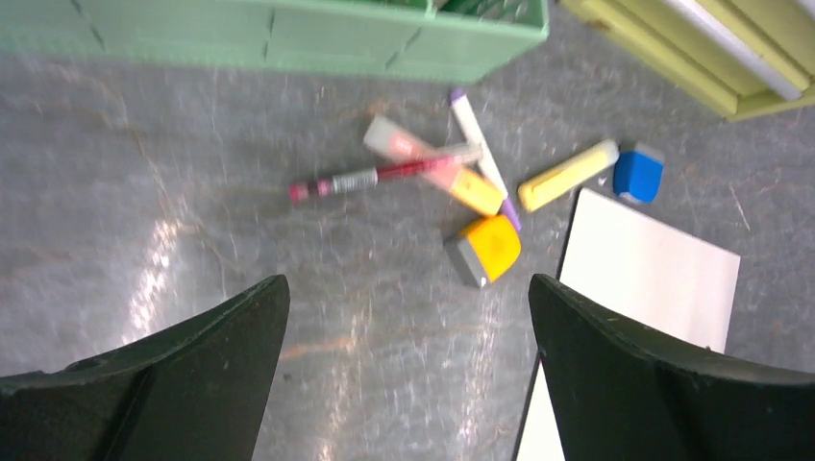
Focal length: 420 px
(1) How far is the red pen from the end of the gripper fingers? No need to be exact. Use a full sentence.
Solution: The gap between the jaw tips and the red pen is about 6 inches.
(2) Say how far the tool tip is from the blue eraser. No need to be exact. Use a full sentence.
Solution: From the fingertips, the distance to the blue eraser comes to 13 inches.
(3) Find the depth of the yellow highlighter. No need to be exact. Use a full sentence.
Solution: The yellow highlighter sits 14 inches from the camera.
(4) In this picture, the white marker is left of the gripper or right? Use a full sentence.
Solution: The lateral correction needed for the white marker is to the right.
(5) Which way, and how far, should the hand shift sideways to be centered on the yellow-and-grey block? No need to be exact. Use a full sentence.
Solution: The TCP must translate sideways to align with the yellow-and-grey block, by 2 inches right.
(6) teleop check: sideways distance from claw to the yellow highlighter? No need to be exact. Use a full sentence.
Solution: Measured left/right from the fingertips, the yellow highlighter sits 5 inches right.
